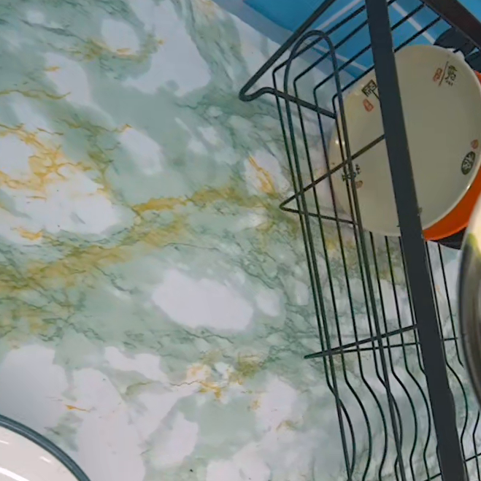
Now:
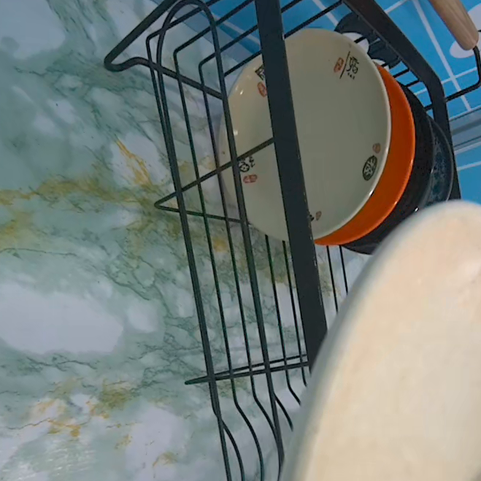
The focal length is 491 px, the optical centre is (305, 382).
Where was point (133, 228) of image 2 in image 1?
[260, 229]
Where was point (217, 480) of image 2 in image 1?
[329, 450]
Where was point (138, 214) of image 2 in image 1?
[264, 217]
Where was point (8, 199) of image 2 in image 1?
[170, 204]
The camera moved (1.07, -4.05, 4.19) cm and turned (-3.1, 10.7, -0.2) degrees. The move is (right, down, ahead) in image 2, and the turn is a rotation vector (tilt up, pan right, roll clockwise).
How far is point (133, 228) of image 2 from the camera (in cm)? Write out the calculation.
In image 1: (260, 229)
Lens distortion: small, but non-square pixels can throw off triangulation
Depth ~ 35.3 cm
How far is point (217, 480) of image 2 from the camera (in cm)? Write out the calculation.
In image 1: (329, 450)
Lens distortion: small, but non-square pixels can throw off triangulation
Depth ~ 39.8 cm
